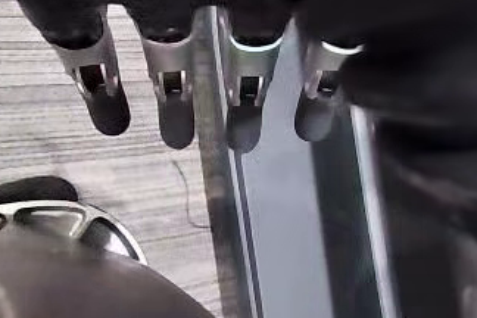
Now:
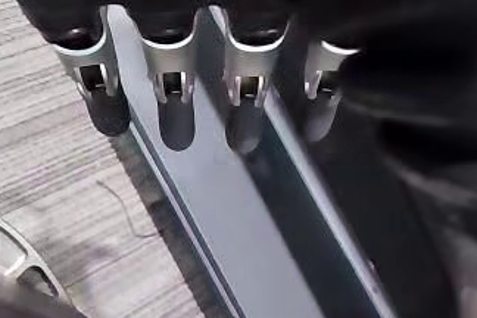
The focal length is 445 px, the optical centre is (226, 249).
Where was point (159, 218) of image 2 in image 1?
[216, 214]
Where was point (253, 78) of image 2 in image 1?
on the gripper
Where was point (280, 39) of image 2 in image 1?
on the gripper
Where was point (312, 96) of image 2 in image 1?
on the gripper
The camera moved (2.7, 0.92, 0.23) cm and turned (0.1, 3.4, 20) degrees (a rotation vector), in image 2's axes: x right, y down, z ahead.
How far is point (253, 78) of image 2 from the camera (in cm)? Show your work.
In image 1: it moves with the camera, so can't triangulate
Estimated depth ≈ 13.6 cm
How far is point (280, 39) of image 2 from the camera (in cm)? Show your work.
In image 1: it moves with the camera, so can't triangulate
Estimated depth ≈ 12.1 cm
